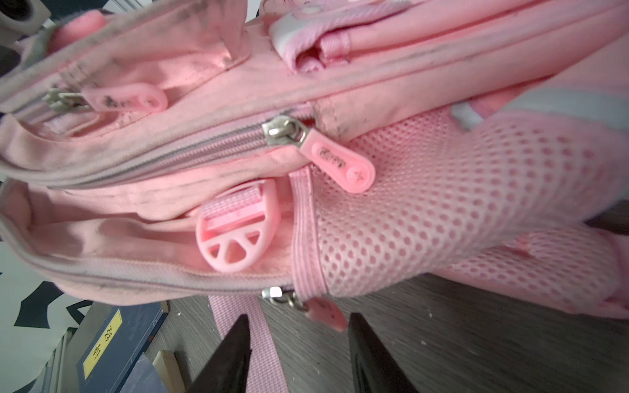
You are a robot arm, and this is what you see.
<question>Which of these two is further from the camera: the point at [246, 356], the yellow label at [107, 337]?</question>
<answer>the yellow label at [107, 337]</answer>
<question>Measure the straight-line distance from the point at [221, 234] to the yellow label at [107, 337]. Measure in mm.</question>
<answer>425 millimeters</answer>
<question>Please give distance of the point at [284, 208] from the point at [76, 121]. Measure in mm.</question>
<answer>90 millimeters</answer>
